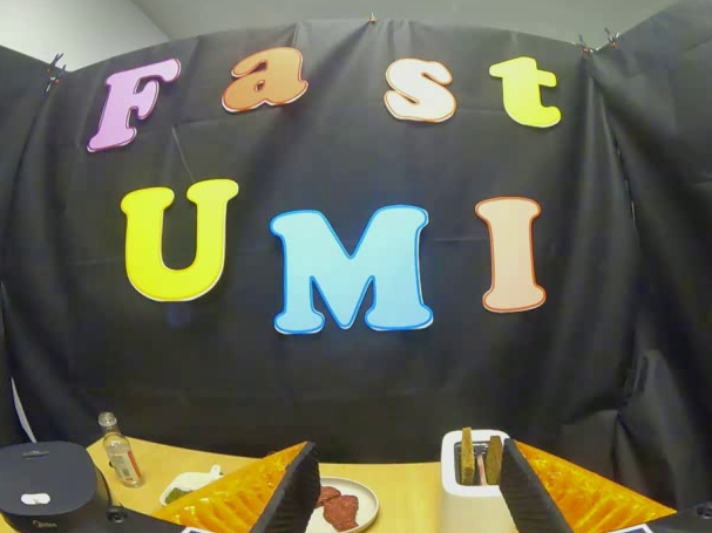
1. If I drew a straight line from the point at (297, 299) to the point at (435, 253), how long would it be? (in cm) Round it.
34 cm
2. If I drew a straight line from the point at (679, 366) to the point at (290, 279), how long would it be? (in cm) Round it.
96 cm
3. If I drew a straight line from the point at (395, 54) to the point at (490, 332), how long would it be? (in cm) Round it.
89 cm
4. Could you estimate how far the point at (679, 366) is from the camera? (in cm) Round it.
62 cm
5. distance from camera to the point at (290, 279)? (in cm) Round it.
84 cm
